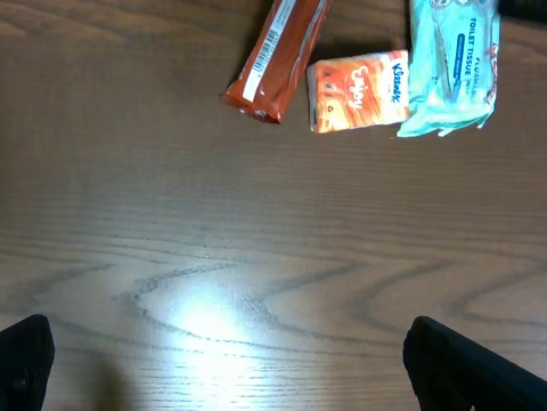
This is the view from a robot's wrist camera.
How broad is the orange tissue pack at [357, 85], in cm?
About 5.2 centimeters.

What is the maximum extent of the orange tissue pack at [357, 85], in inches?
Looks like 3.0 inches.

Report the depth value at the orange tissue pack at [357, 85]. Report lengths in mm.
About 277 millimeters.

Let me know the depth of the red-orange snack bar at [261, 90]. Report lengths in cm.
Roughly 28.3 centimeters.

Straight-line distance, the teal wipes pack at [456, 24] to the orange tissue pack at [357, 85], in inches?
About 3.1 inches, straight-line.

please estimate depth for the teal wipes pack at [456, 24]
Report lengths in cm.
Looks like 26.3 centimeters.

